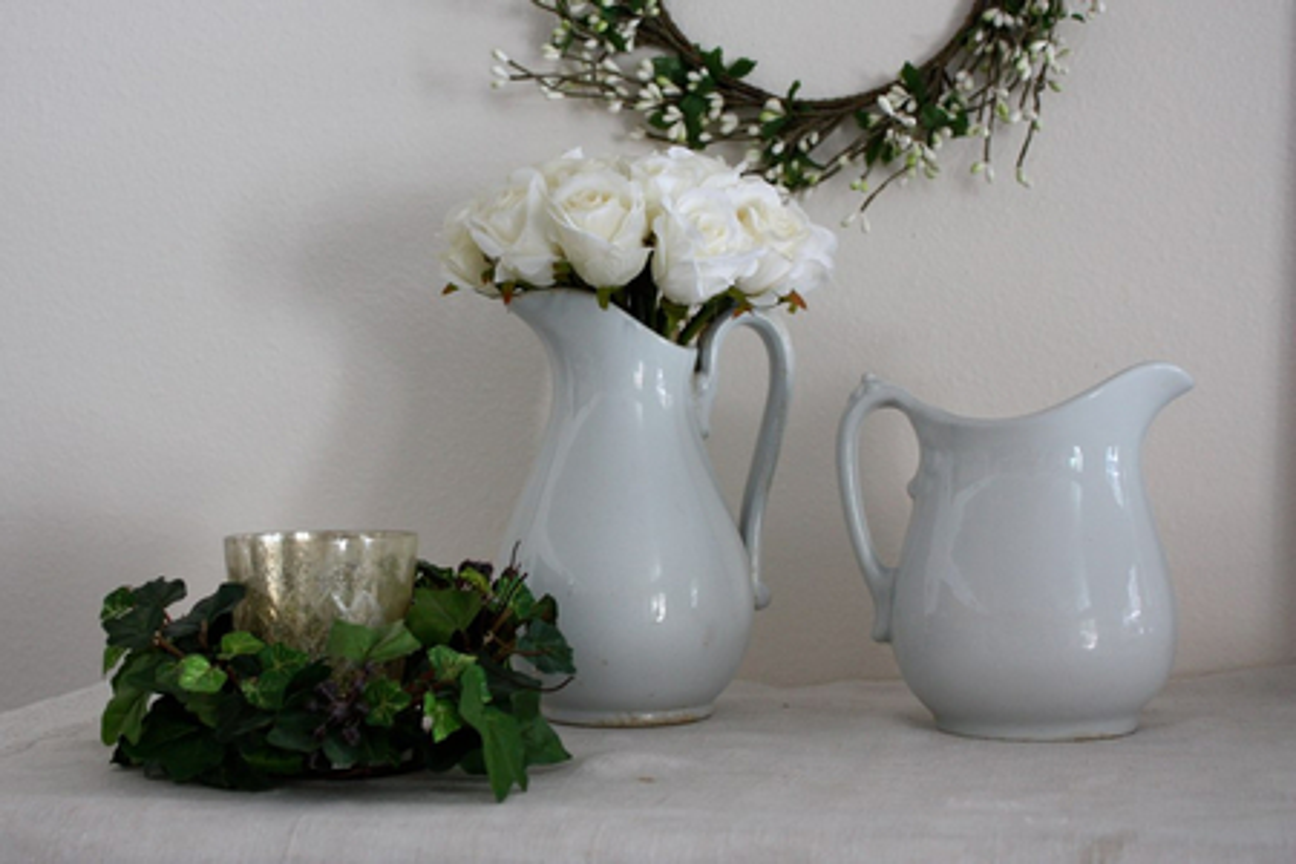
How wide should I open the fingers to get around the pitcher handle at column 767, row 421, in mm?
roughly 61 millimetres
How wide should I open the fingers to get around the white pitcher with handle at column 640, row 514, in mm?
roughly 170 millimetres
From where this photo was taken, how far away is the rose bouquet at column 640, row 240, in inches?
roughly 53.4 inches
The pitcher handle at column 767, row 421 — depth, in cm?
roughly 149.1 centimetres
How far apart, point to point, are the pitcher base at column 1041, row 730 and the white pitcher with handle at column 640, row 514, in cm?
roughly 30.2 centimetres
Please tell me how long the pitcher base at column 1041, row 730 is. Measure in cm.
roughly 12.9 centimetres
